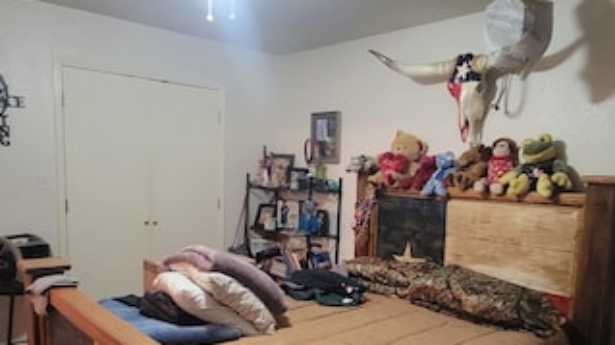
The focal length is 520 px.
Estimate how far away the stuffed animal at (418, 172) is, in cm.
325.2
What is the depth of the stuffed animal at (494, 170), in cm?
286.1
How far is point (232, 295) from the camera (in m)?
2.156
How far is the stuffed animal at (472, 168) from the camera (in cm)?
298.9
